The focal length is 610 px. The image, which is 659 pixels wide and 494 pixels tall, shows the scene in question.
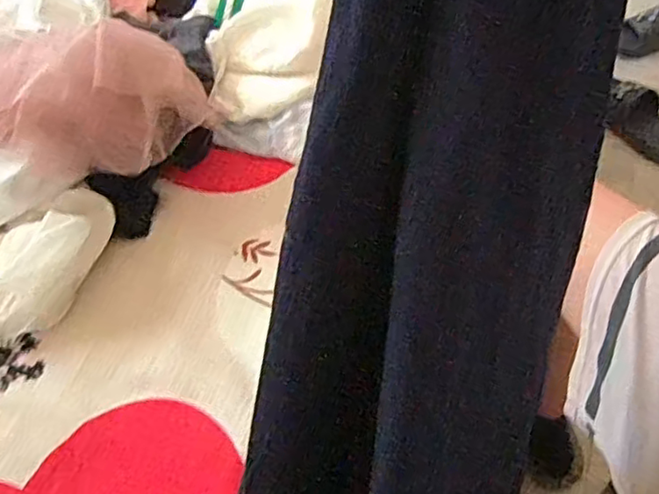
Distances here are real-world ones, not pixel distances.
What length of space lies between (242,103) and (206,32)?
11.7 cm

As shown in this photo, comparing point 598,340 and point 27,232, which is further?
point 27,232

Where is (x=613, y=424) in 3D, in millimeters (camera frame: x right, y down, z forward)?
(253, 158, 532)

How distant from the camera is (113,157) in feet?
2.298

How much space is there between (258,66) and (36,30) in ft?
0.930

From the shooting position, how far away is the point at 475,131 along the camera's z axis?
1.678ft

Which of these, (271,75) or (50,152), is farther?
(271,75)

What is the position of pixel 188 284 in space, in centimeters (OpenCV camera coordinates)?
(-15.3, 4.1, 68.3)

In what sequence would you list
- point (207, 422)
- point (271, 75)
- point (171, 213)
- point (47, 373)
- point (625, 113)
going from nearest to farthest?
point (207, 422) < point (47, 373) < point (171, 213) < point (271, 75) < point (625, 113)

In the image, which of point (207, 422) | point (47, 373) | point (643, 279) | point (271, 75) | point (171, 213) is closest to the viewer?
point (643, 279)

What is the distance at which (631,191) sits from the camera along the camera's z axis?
49.14 inches

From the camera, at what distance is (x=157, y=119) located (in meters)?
0.683

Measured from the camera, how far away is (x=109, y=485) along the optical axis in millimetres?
557

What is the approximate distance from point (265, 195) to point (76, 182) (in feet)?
0.677

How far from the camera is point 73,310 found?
0.681 m

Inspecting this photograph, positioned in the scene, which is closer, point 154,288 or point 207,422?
point 207,422

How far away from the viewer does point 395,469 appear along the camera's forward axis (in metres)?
0.488

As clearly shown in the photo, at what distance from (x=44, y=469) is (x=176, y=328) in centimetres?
16.7

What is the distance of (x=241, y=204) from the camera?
2.403 ft

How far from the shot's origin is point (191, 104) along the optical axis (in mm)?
701

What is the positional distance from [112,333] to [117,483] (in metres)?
0.159

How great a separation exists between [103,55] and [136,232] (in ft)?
0.650

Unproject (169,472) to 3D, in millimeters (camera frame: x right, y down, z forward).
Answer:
(-138, 197, 556)
